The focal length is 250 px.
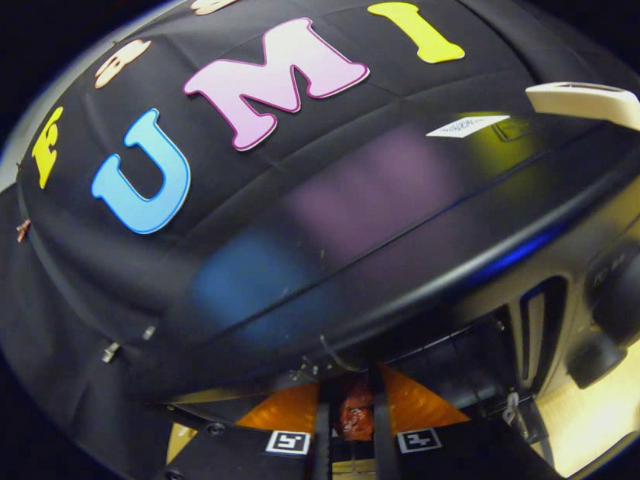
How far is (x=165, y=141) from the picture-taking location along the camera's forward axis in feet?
1.601

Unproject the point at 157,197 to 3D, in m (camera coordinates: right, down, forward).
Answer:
(-0.417, -0.133, 0.545)

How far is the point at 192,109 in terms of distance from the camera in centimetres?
46.2

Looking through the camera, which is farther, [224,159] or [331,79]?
[224,159]

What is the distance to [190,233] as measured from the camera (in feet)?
1.925

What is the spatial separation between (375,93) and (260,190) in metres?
0.356

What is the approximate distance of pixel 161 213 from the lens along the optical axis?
0.562 metres

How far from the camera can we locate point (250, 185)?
1.785 ft

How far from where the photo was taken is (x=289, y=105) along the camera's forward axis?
0.470 metres

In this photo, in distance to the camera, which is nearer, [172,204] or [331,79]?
[331,79]

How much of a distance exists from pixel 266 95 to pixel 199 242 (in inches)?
16.92

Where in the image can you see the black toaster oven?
(386,207)

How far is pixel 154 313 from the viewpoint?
671mm

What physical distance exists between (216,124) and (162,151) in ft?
0.515

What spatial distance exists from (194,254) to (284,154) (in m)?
0.364

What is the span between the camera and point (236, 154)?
514 mm

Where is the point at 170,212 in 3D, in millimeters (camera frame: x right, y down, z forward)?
(-381, -88, 563)

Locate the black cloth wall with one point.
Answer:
(77, 284)
